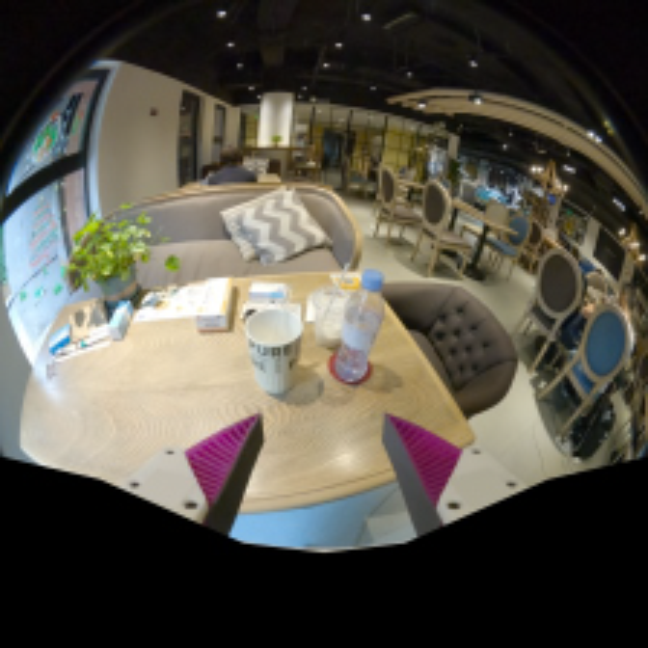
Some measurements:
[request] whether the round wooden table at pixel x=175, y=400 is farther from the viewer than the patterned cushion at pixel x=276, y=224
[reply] no
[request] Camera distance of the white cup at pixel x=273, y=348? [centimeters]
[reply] ~36 centimeters
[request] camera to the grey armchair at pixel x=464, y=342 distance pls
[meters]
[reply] ~0.85 meters
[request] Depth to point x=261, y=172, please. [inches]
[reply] ~126 inches
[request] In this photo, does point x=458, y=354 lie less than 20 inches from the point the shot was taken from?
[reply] no
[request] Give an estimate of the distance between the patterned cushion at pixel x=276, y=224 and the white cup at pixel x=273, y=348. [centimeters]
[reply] ~110 centimeters
